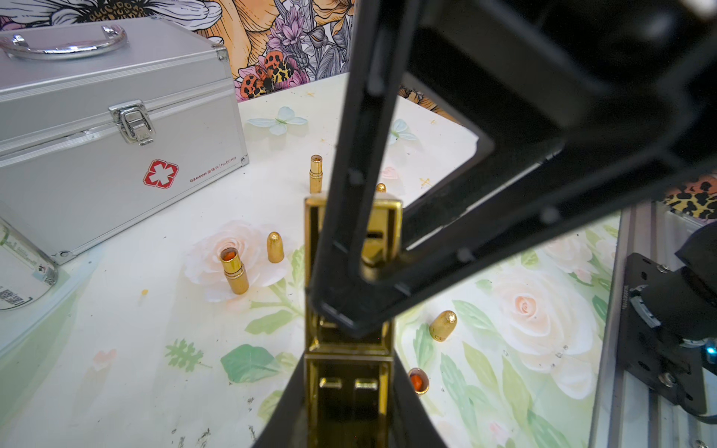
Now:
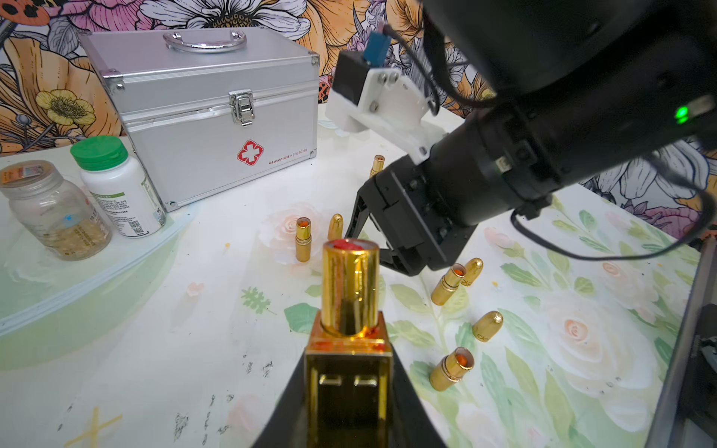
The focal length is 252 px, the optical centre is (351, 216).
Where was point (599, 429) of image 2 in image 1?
[553, 404]
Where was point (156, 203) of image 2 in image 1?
[35, 260]
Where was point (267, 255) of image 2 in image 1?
[196, 295]
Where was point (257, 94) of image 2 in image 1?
[151, 105]
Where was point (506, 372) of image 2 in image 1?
[466, 369]
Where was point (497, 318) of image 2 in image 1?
[451, 318]
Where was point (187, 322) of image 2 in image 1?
[95, 405]
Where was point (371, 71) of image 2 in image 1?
moved
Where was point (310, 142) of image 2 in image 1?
[237, 148]
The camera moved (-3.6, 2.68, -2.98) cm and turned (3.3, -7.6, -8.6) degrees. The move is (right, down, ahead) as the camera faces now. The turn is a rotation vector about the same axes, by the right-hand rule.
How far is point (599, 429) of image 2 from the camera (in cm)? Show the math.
Same point in image 1: (553, 404)
Lens distortion: small, but non-square pixels can throw off triangulation
Depth ~ 23.7 cm
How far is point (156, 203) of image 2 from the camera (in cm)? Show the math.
Same point in image 1: (35, 260)
Lens distortion: small
With the camera's turn undone = (35, 260) rotated by (-3.3, 7.6, 8.6) degrees = (104, 229)
Shift in x = 104 - 156 = -52 px
Pixels from centre = 104 - 351 = -247 px
Depth = (focal length * move right - pixels from centre * move ahead) / shift = (252 * (-3.6) - (-247) * (-2.98)) / (-52) = (-907.2 - 736.06) / (-52) = -1643.26 / (-52) = 31.6 cm
